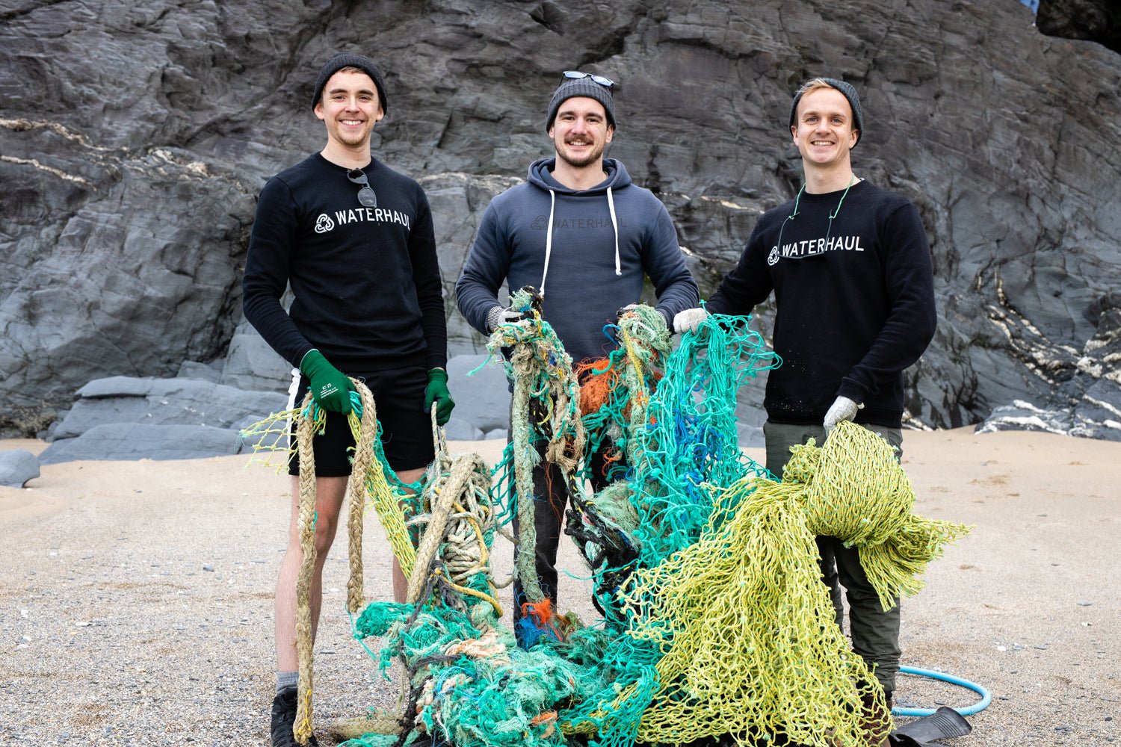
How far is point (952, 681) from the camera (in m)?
3.478
